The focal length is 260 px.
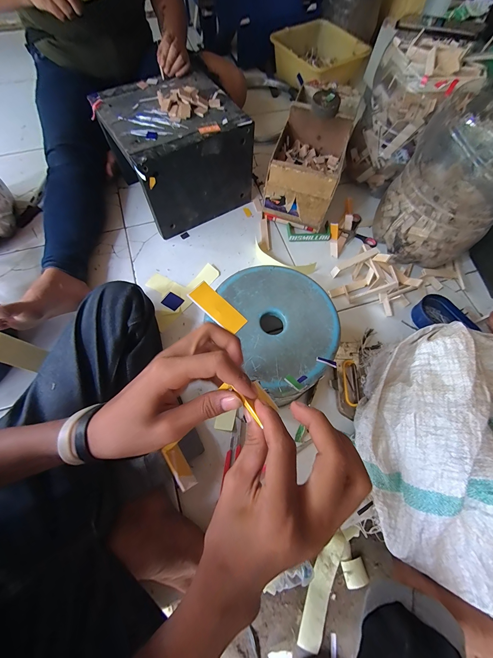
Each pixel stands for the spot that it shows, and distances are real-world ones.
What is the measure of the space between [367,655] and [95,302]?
0.69 metres

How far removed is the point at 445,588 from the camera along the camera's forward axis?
43.7cm

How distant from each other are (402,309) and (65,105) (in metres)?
1.02

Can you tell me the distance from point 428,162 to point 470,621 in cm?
81.4

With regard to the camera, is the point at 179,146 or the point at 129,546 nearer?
the point at 129,546

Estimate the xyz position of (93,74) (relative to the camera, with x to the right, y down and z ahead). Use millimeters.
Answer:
(-452, -753, 759)

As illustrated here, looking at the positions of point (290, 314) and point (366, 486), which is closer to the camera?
point (366, 486)

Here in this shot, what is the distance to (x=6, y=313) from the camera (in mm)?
438

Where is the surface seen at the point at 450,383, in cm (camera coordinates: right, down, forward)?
(33.0, 8.8, 41.4)

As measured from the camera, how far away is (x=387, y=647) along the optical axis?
35.6 cm

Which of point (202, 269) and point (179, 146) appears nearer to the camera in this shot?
point (179, 146)

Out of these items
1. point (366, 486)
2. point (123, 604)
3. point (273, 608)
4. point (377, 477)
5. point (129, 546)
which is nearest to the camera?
point (366, 486)

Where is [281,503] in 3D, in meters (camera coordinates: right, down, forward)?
(0.022, 0.107, 0.157)

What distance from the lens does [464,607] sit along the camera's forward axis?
0.43 meters

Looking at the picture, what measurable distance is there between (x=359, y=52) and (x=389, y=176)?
571mm

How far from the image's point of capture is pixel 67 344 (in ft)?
1.43

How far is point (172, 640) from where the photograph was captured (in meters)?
0.19

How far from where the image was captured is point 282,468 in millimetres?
170

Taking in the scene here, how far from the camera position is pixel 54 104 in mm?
699

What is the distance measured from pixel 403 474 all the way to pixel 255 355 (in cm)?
31.4

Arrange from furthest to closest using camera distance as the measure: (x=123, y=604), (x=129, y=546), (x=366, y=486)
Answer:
(x=129, y=546) > (x=123, y=604) > (x=366, y=486)

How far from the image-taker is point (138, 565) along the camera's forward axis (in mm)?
370

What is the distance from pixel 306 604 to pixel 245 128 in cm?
99.6
